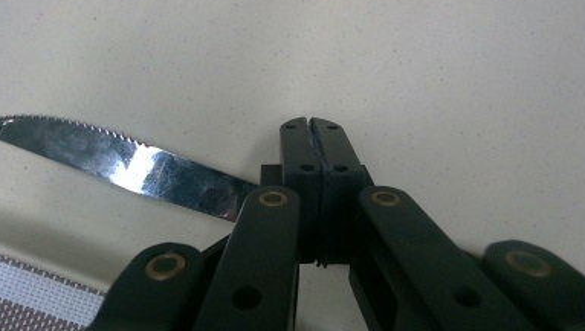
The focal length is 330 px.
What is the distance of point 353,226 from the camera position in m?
0.080

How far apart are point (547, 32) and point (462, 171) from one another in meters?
0.058

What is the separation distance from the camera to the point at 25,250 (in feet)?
0.346

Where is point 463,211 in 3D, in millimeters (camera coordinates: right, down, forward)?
(58, 16, 114)

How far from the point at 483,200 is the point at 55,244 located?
0.142m

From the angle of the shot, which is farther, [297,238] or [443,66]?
[443,66]

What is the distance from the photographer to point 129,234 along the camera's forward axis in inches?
4.16

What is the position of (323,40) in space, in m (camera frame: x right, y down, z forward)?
(0.010, -0.042, 0.110)

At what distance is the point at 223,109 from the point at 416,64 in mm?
67

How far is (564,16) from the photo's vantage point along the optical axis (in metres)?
0.116

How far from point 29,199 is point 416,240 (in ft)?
0.374

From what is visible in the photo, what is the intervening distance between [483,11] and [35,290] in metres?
0.177

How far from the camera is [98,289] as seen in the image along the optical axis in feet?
0.350

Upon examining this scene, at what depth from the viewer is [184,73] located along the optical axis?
0.351 ft

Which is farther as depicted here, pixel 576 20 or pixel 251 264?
pixel 576 20

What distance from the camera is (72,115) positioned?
104 mm

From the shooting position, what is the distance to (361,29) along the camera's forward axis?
0.365 feet

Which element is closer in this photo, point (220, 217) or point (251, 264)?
point (251, 264)

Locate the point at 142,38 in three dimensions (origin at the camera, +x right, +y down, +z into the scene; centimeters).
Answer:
(-4.9, -4.1, 10.6)

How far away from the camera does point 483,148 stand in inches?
4.49

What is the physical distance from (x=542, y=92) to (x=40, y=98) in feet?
0.552
